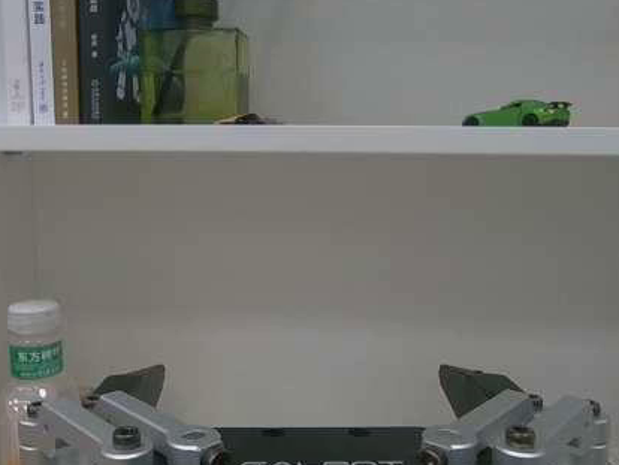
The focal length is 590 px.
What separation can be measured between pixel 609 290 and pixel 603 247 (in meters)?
0.048

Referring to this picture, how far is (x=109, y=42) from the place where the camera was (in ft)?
1.490

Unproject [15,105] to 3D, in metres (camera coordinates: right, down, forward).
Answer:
(-0.236, -0.102, 0.458)

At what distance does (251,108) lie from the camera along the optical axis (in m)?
0.639

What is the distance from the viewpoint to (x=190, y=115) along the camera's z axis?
1.695 ft

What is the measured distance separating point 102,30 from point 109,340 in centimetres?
37.0

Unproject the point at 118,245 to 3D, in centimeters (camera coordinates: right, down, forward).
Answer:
(-21.9, 1.5, 66.1)

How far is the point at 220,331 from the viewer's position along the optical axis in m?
0.671

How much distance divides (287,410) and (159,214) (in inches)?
10.64

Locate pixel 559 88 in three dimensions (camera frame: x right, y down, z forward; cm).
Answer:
(26.0, -15.0, 63.1)

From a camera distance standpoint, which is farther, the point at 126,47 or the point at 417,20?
the point at 417,20

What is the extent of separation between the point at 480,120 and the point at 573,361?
33.1 centimetres

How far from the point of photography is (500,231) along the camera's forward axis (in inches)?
25.63

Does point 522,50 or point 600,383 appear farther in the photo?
point 600,383

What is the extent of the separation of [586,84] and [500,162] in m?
0.117

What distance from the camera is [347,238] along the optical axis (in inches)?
25.80

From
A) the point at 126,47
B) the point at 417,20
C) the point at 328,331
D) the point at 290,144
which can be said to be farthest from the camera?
the point at 328,331

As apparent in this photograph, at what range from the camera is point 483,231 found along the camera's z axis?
25.64 inches

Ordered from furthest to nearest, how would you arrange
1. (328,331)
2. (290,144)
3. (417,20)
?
(328,331) > (417,20) > (290,144)

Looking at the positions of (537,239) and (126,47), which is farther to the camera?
(537,239)

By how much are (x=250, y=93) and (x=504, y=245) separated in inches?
12.67

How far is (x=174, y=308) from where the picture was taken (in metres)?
0.669

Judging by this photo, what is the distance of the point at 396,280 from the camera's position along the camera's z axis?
0.660 metres
